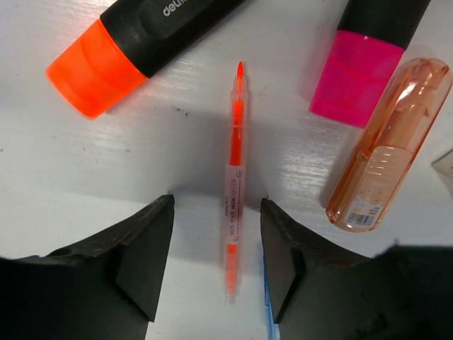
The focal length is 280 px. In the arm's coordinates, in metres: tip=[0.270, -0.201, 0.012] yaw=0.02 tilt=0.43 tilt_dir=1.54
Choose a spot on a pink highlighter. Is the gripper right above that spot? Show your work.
Pink highlighter: at (376, 28)
Going straight down, the gripper lands at: (215, 202)
Gap right in the image ≈ 0.059 m
Gap up in the image ≈ 0.084 m
Image right, in the arm's axes = (cos(yaw), sin(yaw)) = (cos(0.02), sin(0.02)) = (1.000, 0.020)
Image up, in the arm's axes = (-sin(yaw), cos(yaw)) = (-0.020, 1.000)
Move = gap right · image right + gap up · image up = 0.059 · (1.000, 0.020) + 0.084 · (-0.020, 1.000) = (0.057, 0.085) m
Goal = tip + move = (0.270, -0.201) + (0.057, 0.085) = (0.327, -0.116) m
Distance to move = √(0.057² + 0.085²) = 0.102 m
Lined up (within 0.02 m)? 0.102 ≥ 0.02, so no
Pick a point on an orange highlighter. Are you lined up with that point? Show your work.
Orange highlighter: at (235, 171)
Going straight down, the gripper lands at: (215, 202)
Gap right in the image ≈ 0.010 m
Gap up in the image ≈ 0.021 m
Image right, in the arm's axes = (cos(yaw), sin(yaw)) = (cos(0.02), sin(0.02)) = (1.000, 0.020)
Image up, in the arm's axes = (-sin(yaw), cos(yaw)) = (-0.020, 1.000)
Move = gap right · image right + gap up · image up = 0.010 · (1.000, 0.020) + 0.021 · (-0.020, 1.000) = (0.010, 0.021) m
Goal = tip + move = (0.270, -0.201) + (0.010, 0.021) = (0.280, -0.180) m
Distance to move = √(0.010² + 0.021²) = 0.023 m
Lined up (within 0.02 m)? 0.023 ≥ 0.02, so no
